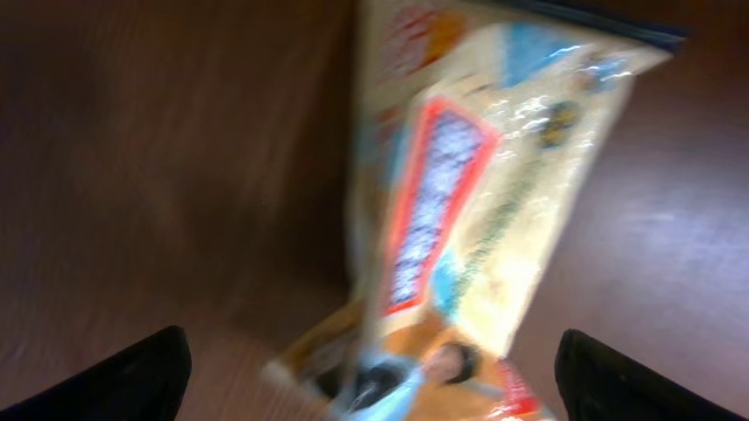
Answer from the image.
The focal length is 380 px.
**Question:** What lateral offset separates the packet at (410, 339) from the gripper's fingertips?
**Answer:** 1.6 centimetres to the right

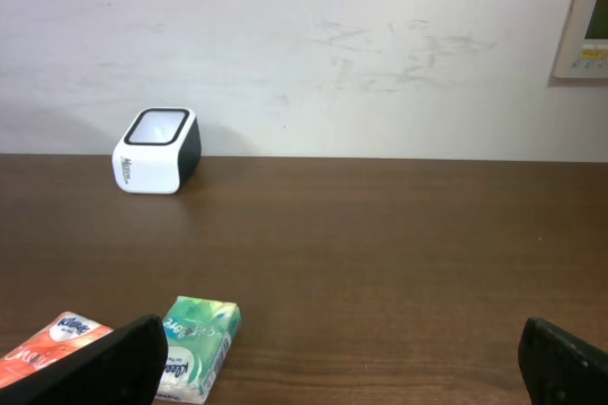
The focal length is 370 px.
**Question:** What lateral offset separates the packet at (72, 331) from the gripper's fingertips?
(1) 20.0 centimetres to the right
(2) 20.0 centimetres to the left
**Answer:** (2) 20.0 centimetres to the left

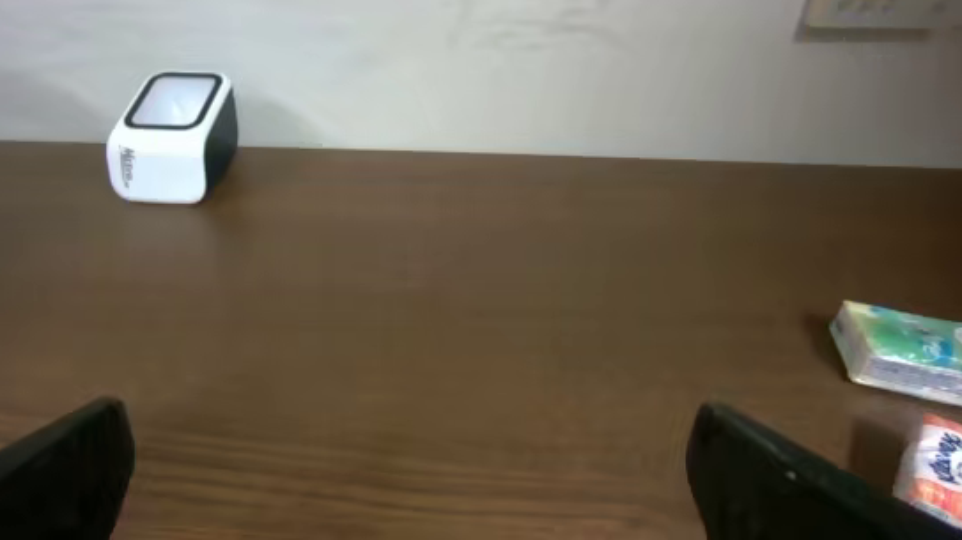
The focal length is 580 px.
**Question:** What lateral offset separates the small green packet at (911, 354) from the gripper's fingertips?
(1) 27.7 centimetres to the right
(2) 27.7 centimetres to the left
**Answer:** (1) 27.7 centimetres to the right

